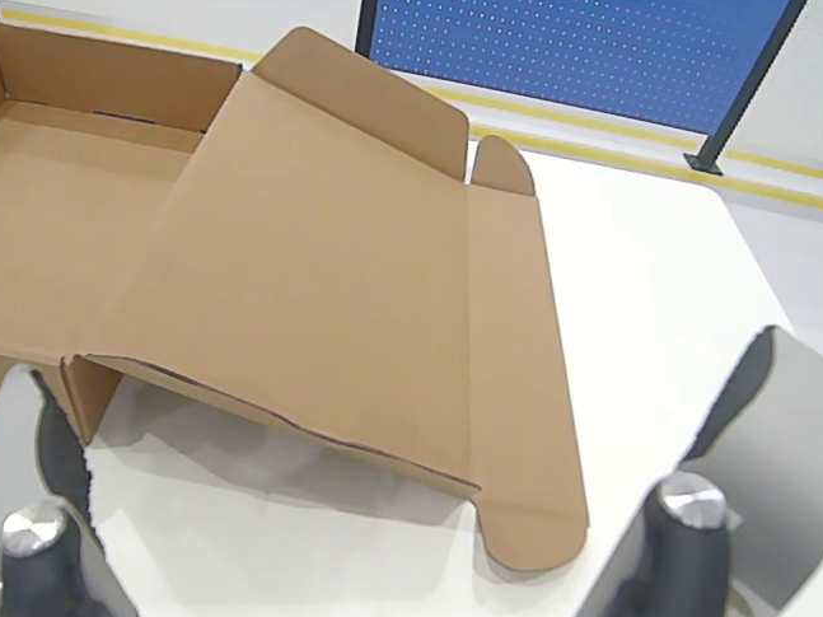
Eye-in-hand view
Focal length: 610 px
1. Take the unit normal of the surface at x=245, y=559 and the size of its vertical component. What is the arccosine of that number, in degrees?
0
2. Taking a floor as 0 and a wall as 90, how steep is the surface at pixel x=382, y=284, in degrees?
17
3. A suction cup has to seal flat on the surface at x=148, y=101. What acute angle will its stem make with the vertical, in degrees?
86
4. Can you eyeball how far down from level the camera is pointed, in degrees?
43
